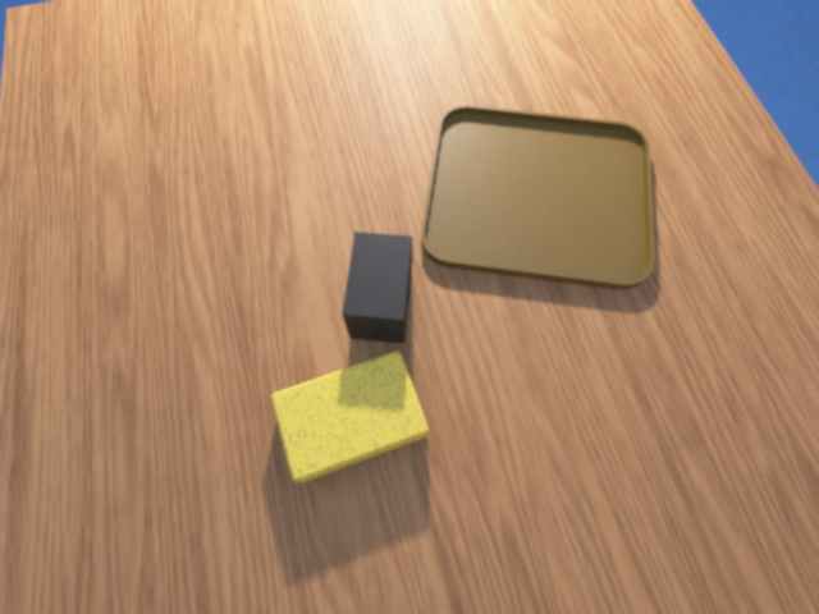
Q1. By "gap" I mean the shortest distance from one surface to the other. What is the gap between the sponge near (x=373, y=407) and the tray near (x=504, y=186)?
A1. Around 10.0 cm

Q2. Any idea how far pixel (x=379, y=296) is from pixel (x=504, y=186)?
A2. Around 19.5 cm

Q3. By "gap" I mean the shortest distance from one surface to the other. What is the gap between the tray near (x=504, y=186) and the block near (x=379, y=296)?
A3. Around 1.9 cm

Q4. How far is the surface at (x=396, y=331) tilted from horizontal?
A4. Around 90 degrees

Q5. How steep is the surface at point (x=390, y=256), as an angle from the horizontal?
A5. Around 0 degrees

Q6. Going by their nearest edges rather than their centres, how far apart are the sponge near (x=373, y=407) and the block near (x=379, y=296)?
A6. Around 1.6 cm

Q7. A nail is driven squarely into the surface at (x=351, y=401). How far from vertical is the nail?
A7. Around 0 degrees

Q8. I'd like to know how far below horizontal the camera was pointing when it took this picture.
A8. Around 67 degrees

